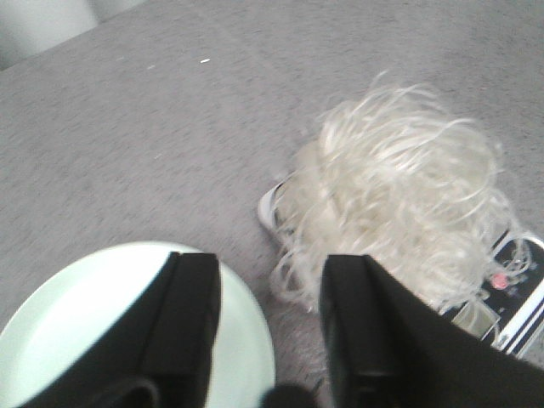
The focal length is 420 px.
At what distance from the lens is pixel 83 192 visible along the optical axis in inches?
14.47

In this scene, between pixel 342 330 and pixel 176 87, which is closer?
pixel 342 330

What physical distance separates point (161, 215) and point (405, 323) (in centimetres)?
30.1

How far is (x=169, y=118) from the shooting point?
1.370 feet

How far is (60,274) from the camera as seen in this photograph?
30.5 cm

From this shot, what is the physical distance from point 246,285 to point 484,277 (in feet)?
0.573

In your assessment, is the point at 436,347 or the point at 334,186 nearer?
the point at 436,347

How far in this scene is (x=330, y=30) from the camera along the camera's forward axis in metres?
0.497

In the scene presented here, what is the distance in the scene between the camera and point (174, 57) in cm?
46.8

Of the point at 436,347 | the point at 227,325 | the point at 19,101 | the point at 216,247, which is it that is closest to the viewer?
the point at 436,347

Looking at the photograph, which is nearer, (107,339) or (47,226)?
(107,339)

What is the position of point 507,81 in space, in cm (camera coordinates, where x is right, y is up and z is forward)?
(25.2, 11.2, 45.1)

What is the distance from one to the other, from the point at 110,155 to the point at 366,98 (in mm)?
262

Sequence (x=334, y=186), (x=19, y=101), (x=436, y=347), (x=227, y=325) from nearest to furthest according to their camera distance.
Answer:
(x=436, y=347) → (x=334, y=186) → (x=227, y=325) → (x=19, y=101)

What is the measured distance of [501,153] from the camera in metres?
0.397

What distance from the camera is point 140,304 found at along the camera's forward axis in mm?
86

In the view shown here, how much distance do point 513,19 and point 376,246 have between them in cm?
42.4

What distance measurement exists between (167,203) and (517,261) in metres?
0.281

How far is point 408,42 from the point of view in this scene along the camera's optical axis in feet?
1.593

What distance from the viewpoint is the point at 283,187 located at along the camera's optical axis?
0.340 m

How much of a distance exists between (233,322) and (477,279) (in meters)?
0.178

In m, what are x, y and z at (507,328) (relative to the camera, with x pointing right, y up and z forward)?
(0.162, -0.099, 0.291)

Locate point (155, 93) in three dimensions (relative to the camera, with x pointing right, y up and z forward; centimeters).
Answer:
(-12.3, 9.5, 43.7)
